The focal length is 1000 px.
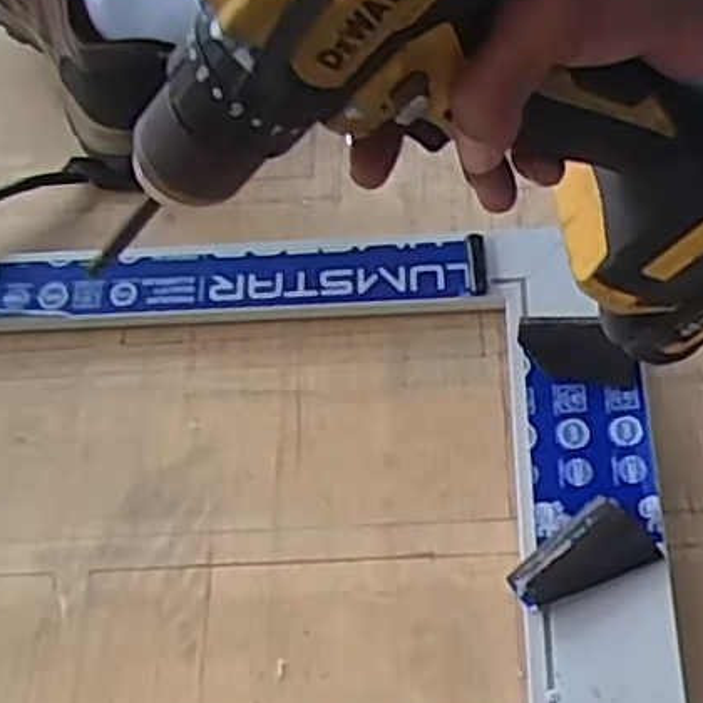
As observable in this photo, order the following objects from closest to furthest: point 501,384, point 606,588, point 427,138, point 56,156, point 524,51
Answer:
point 524,51 → point 427,138 → point 606,588 → point 501,384 → point 56,156

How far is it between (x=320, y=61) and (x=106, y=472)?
15.39 inches

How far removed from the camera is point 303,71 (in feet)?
0.895

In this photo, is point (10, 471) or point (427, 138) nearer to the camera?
point (427, 138)

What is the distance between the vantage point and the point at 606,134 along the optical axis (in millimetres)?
318

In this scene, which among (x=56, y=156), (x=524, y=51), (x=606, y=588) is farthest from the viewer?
(x=56, y=156)

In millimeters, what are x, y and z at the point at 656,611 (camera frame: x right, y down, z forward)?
(157, 134, 513)

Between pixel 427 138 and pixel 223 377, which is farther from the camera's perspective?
pixel 223 377

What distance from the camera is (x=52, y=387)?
637 mm

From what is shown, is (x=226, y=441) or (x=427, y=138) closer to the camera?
(x=427, y=138)

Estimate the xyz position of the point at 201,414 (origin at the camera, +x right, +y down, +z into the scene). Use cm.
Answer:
(-8.8, 3.6, 61.8)

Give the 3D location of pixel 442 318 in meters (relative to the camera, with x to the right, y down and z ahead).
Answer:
(0.057, -0.021, 0.619)

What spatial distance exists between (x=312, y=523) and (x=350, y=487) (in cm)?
2.8

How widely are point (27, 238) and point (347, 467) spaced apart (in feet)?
0.897

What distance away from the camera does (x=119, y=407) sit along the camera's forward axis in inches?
24.72

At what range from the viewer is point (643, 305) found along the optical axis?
360mm

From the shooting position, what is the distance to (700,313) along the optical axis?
36.6 centimetres

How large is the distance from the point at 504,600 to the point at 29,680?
254 millimetres

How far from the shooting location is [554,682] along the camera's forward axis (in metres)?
0.507

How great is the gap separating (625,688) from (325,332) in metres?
0.267

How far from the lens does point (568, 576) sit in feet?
1.708

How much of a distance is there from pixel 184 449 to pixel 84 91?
239 millimetres

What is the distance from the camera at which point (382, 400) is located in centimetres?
60.3
